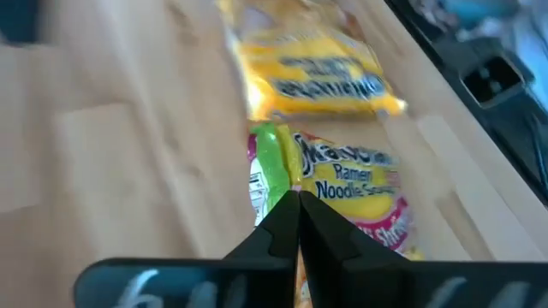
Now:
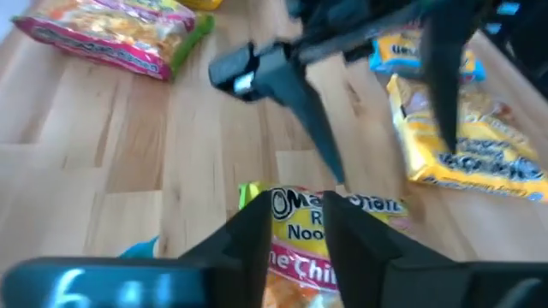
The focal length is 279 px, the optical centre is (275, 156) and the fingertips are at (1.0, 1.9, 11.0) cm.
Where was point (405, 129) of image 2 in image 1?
[240, 57]
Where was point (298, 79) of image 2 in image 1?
out of view
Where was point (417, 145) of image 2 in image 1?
[253, 74]
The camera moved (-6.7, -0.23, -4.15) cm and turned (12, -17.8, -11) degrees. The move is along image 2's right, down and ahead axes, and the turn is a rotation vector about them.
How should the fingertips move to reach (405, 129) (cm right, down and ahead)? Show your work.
Same point in image 1: (240, 57)
Lens distortion: small
With the camera's turn undone = (240, 57) rotated by (-12, 17.8, 11) degrees = (340, 122)
Disparity in x = 340 − 405 = -65 px
Pixels from centre = 340 − 275 = 65 px
Depth = (focal length × move right − pixels from centre × move ahead) ÷ disparity = (279 × (-6.7) − 65 × (-4.15)) ÷ (-65) = (-1869.3 − (-269.75)) ÷ (-65) = -1599.55 ÷ (-65) = 24.6 cm
Right of the camera = (x − centre x) × depth ÷ focal length = (405 − 275) × 24.6 ÷ 279 = 11.5 cm
Down from the camera = (y − centre y) × depth ÷ focal length = (129 − 156) × 24.6 ÷ 279 = -2.4 cm
Offset = (right, down, depth) − fingertips = (11.5, -2.4, 24.6) − (1.0, 1.9, 11.0) = (10.5, -4.3, 13.6) cm
Between the fingers? no
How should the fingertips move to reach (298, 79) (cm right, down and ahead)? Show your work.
Same point in image 1: out of view, so can't triangulate
Estimated depth ≈ 15.9 cm
Right of the camera = (x − centre x) × depth ÷ focal length = (298 − 275) × 15.9 ÷ 279 = 1.3 cm
Down from the camera = (y − centre y) × depth ÷ focal length = (79 − 156) × 15.9 ÷ 279 = -4.4 cm
Offset = (right, down, depth) − fingertips = (1.3, -4.4, 15.9) − (1.0, 1.9, 11.0) = (0.3, -6.3, 4.9) cm
Between the fingers? no
